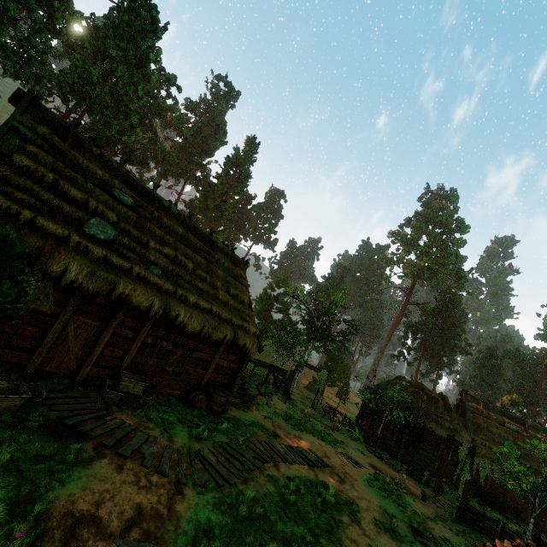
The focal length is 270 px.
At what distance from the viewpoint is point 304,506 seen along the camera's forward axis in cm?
840

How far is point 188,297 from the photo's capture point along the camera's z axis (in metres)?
11.4

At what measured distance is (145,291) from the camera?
970 cm

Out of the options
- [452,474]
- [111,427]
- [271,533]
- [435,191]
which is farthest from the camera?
[435,191]

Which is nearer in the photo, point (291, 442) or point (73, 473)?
point (73, 473)

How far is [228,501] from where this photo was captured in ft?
23.0

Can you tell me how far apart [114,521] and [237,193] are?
176 feet

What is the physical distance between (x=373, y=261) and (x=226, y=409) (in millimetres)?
67570

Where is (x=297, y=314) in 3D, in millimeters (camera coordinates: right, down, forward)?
(7008, 11680, 78688)

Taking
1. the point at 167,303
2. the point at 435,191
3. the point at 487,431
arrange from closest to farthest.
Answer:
the point at 167,303 → the point at 487,431 → the point at 435,191

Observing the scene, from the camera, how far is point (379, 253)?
7256 cm

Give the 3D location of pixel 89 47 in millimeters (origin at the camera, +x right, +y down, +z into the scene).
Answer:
(-19098, -23441, 28359)

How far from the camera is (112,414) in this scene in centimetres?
820

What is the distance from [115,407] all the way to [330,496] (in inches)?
309

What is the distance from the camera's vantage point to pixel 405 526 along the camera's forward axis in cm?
1045

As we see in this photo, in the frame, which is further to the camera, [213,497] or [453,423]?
[453,423]

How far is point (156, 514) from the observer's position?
5.65 meters

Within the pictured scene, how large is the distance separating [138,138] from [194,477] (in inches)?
1538

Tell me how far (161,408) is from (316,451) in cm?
822

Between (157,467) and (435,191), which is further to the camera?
(435,191)

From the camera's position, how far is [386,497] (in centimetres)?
1207

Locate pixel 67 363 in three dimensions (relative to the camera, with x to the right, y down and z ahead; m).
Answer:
(-6.55, 2.86, 8.68)

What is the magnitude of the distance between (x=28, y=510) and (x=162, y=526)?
2439 mm
